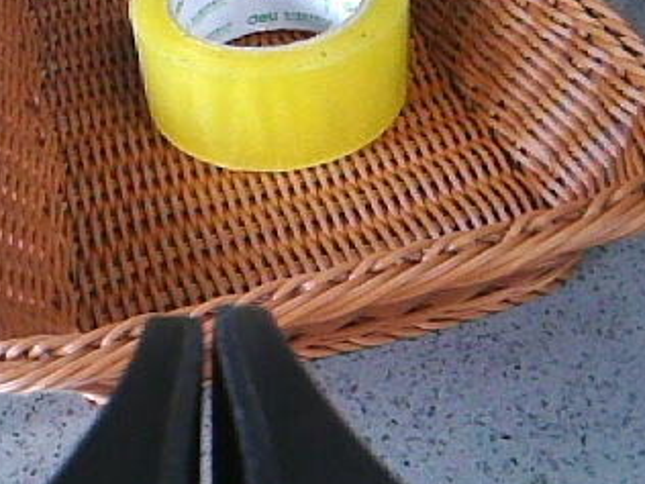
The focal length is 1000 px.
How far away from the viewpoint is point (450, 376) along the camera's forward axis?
13.19 inches

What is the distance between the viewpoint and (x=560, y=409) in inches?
12.82

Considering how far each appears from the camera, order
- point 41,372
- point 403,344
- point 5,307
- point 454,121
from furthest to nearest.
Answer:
point 454,121, point 403,344, point 5,307, point 41,372

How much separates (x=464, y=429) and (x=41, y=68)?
24.2cm

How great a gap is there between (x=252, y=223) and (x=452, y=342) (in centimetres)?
8.2

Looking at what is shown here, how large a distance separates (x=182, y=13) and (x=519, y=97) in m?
0.137

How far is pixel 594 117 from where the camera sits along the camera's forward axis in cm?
34.8

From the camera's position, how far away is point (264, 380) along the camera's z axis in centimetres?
9.3

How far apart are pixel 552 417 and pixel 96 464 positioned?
10.29 inches

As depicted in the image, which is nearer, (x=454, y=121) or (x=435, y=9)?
(x=454, y=121)

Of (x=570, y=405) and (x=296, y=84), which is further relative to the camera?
(x=296, y=84)

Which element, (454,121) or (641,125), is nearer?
(641,125)

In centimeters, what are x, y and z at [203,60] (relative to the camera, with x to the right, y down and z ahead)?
(-4.3, -6.5, 35.4)

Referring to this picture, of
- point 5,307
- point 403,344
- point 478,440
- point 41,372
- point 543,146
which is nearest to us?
point 41,372

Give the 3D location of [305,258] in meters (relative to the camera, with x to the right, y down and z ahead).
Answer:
(-0.006, 0.006, 0.353)

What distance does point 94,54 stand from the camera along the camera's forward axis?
0.439m

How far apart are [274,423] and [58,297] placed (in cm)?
26.7

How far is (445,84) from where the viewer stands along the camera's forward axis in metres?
0.413

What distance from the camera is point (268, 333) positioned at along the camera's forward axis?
10.2cm

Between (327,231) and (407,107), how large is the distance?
74mm

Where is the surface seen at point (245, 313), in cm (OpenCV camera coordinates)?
(-0.8, 0.7, 10.7)

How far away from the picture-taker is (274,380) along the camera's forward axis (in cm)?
9.3

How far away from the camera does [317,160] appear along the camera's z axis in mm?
380
